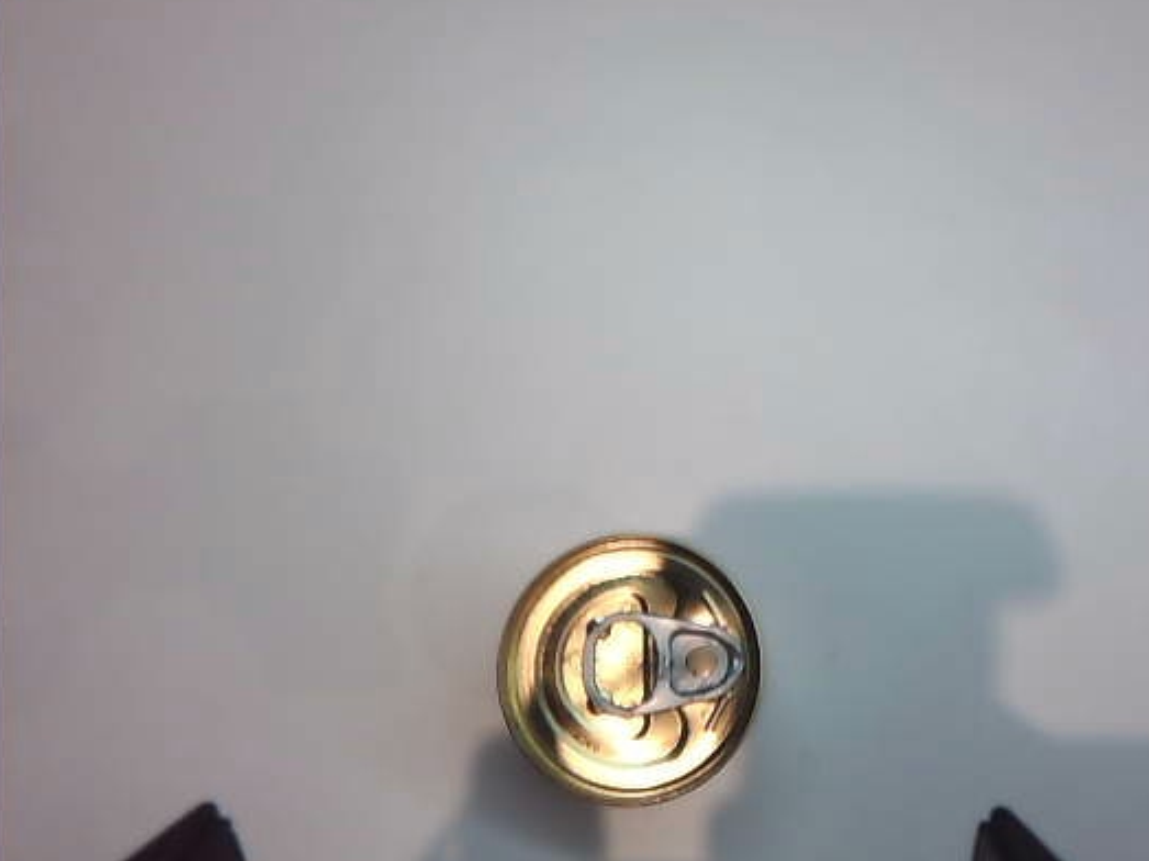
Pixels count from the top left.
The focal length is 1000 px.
Query: Grasp planning: width of the can in m? A rough figure will do.
Result: 0.05
Query: Estimate how far from the lens the can is. In m, please. A rough figure will do.
Result: 0.21
